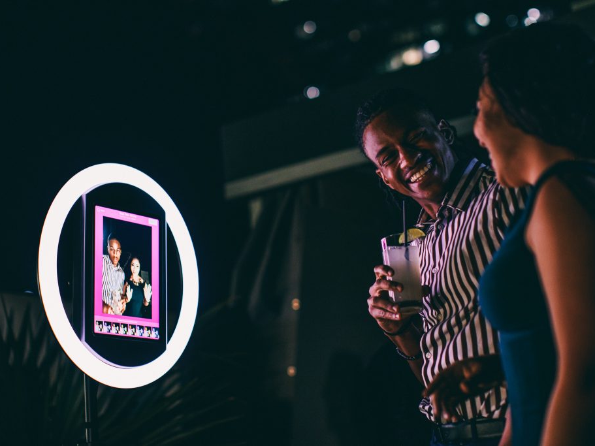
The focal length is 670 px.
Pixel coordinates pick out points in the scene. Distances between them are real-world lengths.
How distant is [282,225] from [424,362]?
1.99 metres

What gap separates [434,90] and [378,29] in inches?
69.0

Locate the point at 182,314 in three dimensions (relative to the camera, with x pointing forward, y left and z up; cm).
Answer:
(206, 36, -28)

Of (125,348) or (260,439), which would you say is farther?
(260,439)

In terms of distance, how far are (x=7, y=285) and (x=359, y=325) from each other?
1.69m

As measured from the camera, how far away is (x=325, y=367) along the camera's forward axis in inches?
123

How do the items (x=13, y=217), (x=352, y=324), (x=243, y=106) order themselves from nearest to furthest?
(x=13, y=217) → (x=352, y=324) → (x=243, y=106)

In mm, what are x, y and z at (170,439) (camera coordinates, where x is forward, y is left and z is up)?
(2157, 411, -700)

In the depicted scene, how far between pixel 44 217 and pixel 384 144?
0.85 m

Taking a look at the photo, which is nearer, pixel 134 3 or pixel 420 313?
pixel 420 313

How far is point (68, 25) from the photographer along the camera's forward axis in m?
2.73

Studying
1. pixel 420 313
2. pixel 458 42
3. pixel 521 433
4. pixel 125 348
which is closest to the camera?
pixel 521 433

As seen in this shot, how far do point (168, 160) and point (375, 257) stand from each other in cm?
116

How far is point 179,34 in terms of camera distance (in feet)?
11.0

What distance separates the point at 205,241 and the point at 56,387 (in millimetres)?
1281

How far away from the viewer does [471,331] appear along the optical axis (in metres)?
1.32

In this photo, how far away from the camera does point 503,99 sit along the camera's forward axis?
0.96m

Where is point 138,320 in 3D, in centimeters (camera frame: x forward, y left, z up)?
(184, 44, -27)

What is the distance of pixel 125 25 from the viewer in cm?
302

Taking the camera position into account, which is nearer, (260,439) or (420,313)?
(420,313)

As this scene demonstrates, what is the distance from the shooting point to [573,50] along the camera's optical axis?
3.10 feet

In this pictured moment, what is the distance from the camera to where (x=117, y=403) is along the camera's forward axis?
2.41m

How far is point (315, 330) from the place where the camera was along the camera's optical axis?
10.4ft
